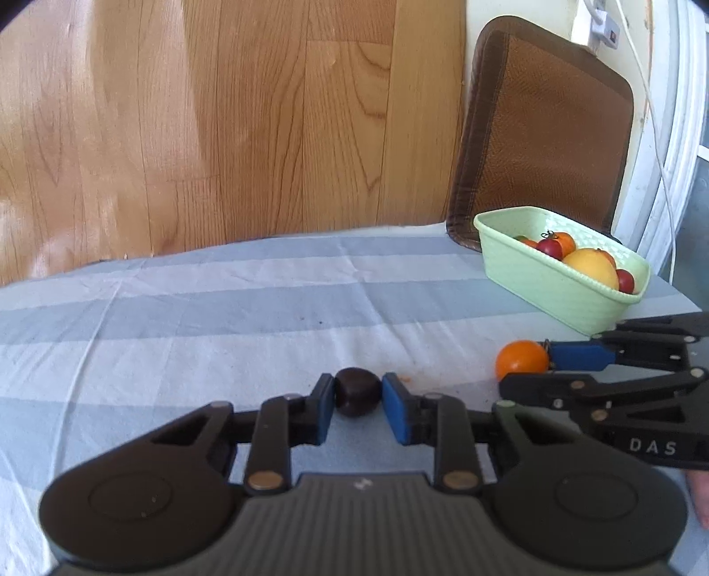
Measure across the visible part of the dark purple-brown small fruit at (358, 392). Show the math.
True size ≈ 2.4 cm
Endpoints: (358, 367), (358, 417)
Apparent size = 417 - 367 = 50 px
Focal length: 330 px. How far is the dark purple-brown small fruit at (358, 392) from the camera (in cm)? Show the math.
Distance = focal length * true size / apparent size = 330 * 2.4 / 50 = 15.8 cm
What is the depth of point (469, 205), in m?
0.399
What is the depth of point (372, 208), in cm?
38.0
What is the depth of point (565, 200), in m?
0.429
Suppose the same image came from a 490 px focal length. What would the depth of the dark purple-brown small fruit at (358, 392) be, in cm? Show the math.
Distance = focal length * true size / apparent size = 490 * 2.4 / 50 = 23.5 cm
